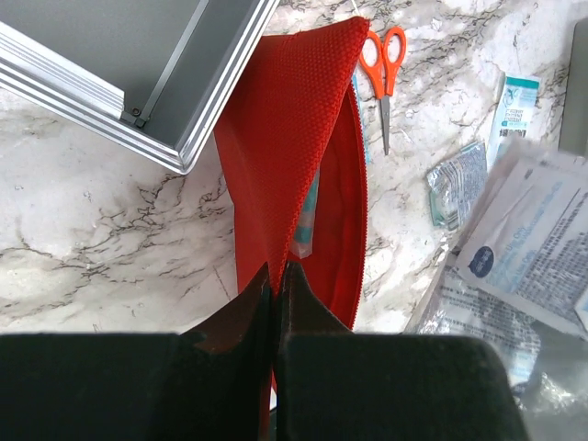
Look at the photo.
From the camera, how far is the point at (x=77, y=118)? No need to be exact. The distance from the camera to the point at (x=77, y=118) is 9cm.
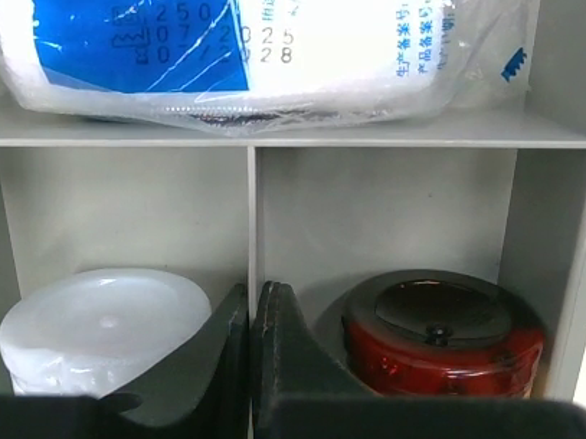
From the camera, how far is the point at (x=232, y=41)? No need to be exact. The distance from the camera to the point at (x=232, y=41) is 11cm.
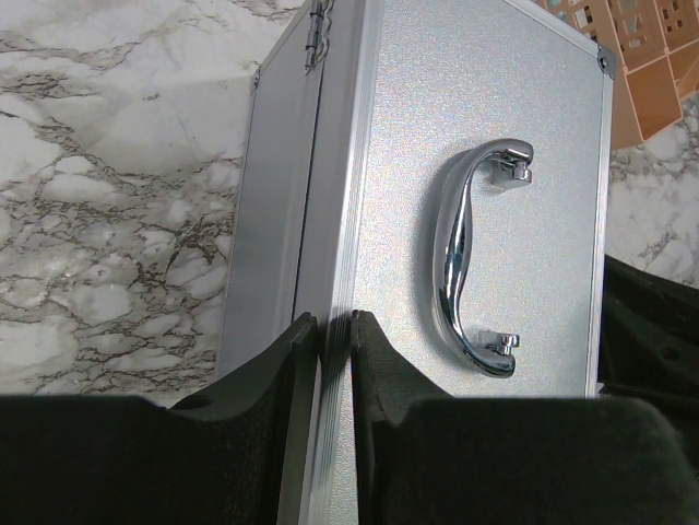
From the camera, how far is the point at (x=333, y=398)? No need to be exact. The distance from the camera to the point at (x=333, y=398) is 14cm.
